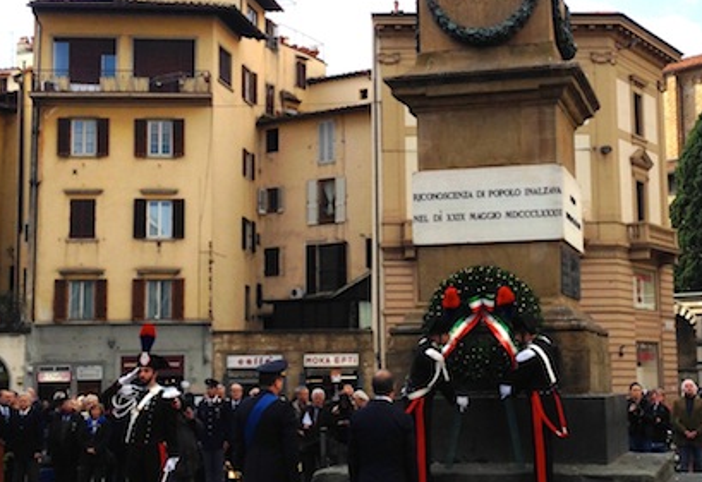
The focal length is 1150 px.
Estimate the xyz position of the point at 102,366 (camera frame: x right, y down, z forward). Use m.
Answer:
(-8.46, 4.27, 39.66)

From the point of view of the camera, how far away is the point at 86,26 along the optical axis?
41.8m

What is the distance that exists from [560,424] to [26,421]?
33.7ft

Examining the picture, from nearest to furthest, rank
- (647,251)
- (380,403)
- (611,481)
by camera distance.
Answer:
(380,403) < (611,481) < (647,251)

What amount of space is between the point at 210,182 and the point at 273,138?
17.9 feet

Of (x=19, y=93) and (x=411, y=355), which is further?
(x=19, y=93)

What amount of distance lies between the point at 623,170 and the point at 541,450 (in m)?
32.1

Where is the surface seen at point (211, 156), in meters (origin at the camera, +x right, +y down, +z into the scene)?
(-4.97, -3.01, 41.64)

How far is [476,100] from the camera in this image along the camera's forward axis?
11.6 m

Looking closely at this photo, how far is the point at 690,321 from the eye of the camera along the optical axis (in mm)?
44446

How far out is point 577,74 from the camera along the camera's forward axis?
11473 millimetres

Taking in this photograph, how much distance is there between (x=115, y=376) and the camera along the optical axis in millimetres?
39916

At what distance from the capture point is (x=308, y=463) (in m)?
17.9

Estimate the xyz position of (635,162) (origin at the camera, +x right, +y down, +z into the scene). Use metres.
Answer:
(10.25, -2.84, 41.15)

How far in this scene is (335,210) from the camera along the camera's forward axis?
4463 centimetres

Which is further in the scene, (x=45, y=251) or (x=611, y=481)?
(x=45, y=251)

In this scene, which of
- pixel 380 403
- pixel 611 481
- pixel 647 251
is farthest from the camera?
pixel 647 251

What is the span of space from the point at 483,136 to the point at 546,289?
1.69 meters

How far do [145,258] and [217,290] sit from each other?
9.15 ft

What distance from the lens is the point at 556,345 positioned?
10.8 meters

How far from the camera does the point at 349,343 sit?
4003cm

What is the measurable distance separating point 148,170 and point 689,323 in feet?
70.4

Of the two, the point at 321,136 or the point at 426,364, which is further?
the point at 321,136
